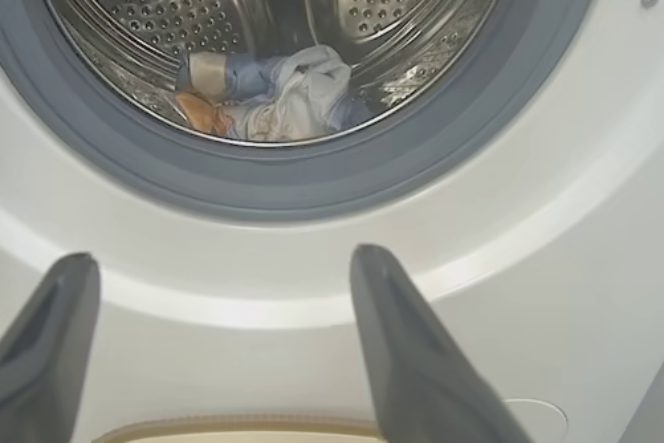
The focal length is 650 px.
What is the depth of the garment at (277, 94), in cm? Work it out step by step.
Real size ≈ 14.0 cm
Endpoints: (178, 101), (347, 90)
Apparent size = √((347 - 178)² + (101 - 90)²) = 169 px
Distance = focal length · real size / apparent size = 650 · 14.0 / 169 = 53.8 cm
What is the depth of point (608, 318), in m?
0.45
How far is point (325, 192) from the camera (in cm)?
41.3
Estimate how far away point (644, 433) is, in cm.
60.9
